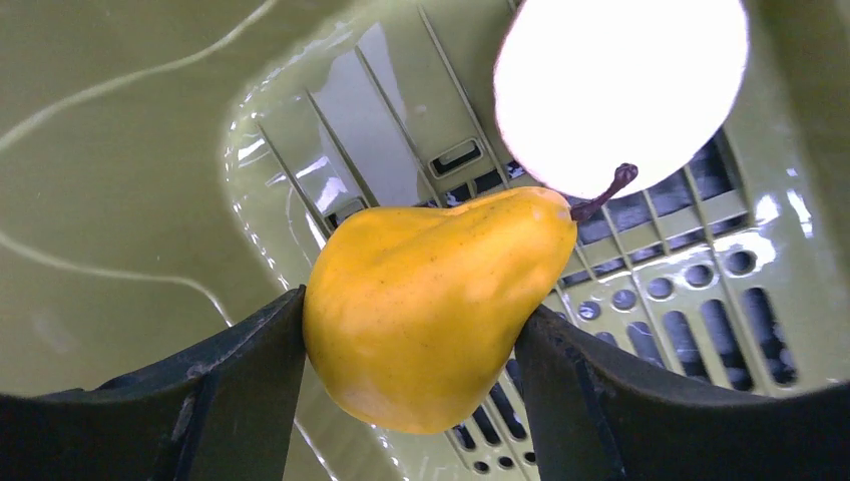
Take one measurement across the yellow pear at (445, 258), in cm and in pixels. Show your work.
True span ≈ 5.6 cm
Edges: (371, 208), (528, 315)
Apparent span = √((528 - 371)² + (315 - 208)²) = 190 px
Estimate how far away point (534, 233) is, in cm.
11.1
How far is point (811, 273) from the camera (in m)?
0.17
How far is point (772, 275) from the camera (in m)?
0.17
